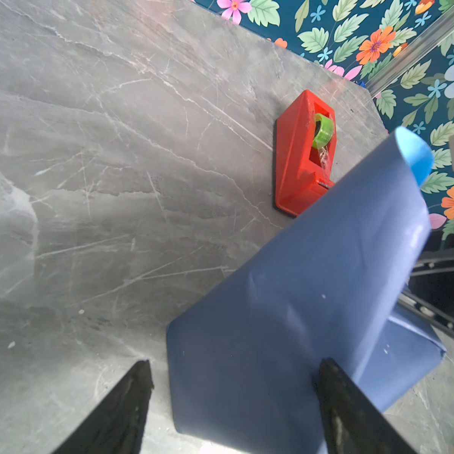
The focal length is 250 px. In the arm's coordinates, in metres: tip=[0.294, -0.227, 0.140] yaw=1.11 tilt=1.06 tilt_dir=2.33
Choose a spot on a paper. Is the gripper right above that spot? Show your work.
Paper: pixel (281, 334)
Going straight down, the gripper lands at: (144, 376)
Error right in the picture ≈ 0.017 m
Error up in the picture ≈ 0.014 m
Picture right, in the arm's axes = (cos(yaw), sin(yaw)) = (cos(1.11), sin(1.11)) = (0.445, 0.896)
Picture up, in the arm's axes = (-sin(yaw), cos(yaw)) = (-0.896, 0.445)
Move = error right × picture right + error up × picture up = 0.017 × (0.445, 0.896) + 0.014 × (-0.896, 0.445) = (-0.005, 0.021) m
Goal = tip + move = (0.294, -0.227) + (-0.005, 0.021) = (0.289, -0.206) m
Distance to move = √((-0.005)² + 0.021²) = 0.022 m
Lined up (within 0.02 m)? 0.022 ≥ 0.02, so no
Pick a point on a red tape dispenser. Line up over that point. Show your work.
Red tape dispenser: pixel (301, 157)
Going straight down, the gripper lands at: (144, 376)
Error right in the picture ≈ 0.138 m
Error up in the picture ≈ 0.221 m
Picture right, in the arm's axes = (cos(yaw), sin(yaw)) = (cos(1.11), sin(1.11)) = (0.445, 0.896)
Picture up, in the arm's axes = (-sin(yaw), cos(yaw)) = (-0.896, 0.445)
Move = error right × picture right + error up × picture up = 0.138 × (0.445, 0.896) + 0.221 × (-0.896, 0.445) = (-0.137, 0.222) m
Goal = tip + move = (0.294, -0.227) + (-0.137, 0.222) = (0.157, -0.005) m
Distance to move = √((-0.137)² + 0.222²) = 0.261 m
Lined up to begin with (within 0.02 m)? 0.261 ≥ 0.02, so no
